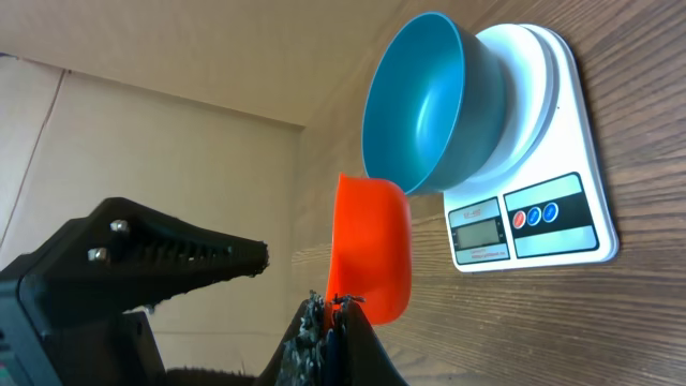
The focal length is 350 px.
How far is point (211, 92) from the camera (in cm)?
86.9
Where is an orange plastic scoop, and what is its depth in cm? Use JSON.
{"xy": [370, 271], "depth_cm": 12.5}
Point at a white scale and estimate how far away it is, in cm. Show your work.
Pixel: (527, 212)
Edge pixels: (515, 24), (534, 266)
Apparent size = sqrt((534 - 515)^2 + (266 - 24)^2) = 243 px
True size: about 20.0 cm
Distance from the camera = focal length * true size / apparent size = 350 * 20.0 / 243 = 28.8 cm
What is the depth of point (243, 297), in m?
0.93
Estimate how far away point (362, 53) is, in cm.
70.0
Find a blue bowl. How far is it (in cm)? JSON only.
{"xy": [434, 110], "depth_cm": 38.4}
